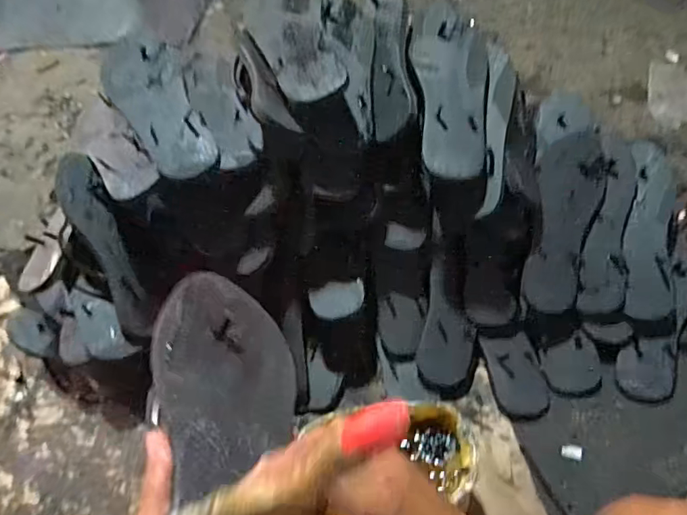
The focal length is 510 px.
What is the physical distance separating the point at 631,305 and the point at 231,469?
0.572 m

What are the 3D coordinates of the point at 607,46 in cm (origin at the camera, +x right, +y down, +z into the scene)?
(63.5, -50.2, 119.6)

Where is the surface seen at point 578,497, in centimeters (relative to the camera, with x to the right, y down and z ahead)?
(28.8, 29.3, 60.2)

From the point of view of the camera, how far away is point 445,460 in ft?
1.907

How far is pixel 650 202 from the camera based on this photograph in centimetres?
69.4

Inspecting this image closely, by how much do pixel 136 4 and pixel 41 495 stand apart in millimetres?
1373

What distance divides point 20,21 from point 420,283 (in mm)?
1434

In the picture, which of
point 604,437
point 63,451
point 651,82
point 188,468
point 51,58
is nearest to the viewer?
point 188,468

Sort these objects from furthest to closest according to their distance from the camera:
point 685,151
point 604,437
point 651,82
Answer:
point 651,82, point 685,151, point 604,437

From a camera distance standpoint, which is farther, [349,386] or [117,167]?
[349,386]

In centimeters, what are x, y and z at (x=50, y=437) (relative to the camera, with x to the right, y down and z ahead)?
(-39.9, 24.8, 72.2)

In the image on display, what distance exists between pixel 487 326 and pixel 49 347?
63.5 cm

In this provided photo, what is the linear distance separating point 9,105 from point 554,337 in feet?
4.301

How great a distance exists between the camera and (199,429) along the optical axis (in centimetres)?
33.1

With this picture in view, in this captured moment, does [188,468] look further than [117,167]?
No

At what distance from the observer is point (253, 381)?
375mm

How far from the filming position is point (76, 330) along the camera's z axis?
2.220 ft

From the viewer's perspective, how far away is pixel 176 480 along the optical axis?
0.311 meters

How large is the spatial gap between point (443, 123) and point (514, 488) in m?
0.451

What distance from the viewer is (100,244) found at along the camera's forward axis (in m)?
0.667

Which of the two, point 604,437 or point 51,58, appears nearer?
point 604,437

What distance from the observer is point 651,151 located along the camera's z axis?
717 millimetres

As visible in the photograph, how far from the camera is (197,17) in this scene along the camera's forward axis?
1.407 meters
